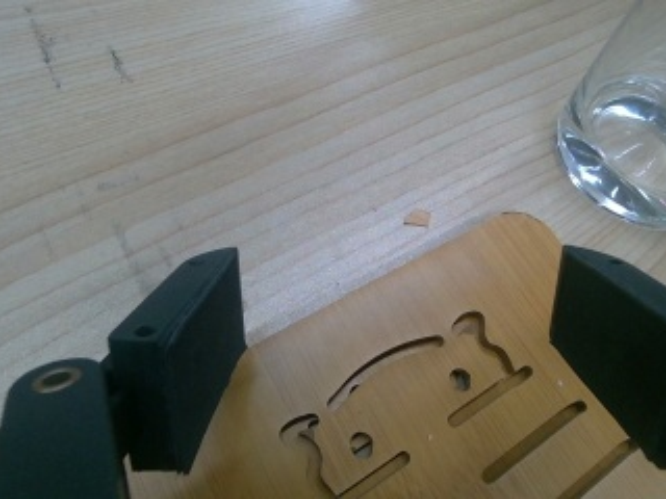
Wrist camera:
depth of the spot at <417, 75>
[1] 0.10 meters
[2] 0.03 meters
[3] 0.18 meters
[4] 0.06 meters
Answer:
3
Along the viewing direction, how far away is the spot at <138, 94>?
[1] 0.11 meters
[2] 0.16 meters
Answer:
2
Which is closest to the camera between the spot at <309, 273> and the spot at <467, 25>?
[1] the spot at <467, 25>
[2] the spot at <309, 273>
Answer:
2
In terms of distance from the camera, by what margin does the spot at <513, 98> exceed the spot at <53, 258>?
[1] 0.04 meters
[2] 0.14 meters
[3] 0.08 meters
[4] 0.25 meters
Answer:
1
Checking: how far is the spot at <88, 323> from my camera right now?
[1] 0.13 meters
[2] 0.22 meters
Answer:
1
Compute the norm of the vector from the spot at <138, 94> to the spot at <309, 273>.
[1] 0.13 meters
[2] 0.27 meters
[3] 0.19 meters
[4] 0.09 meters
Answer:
4
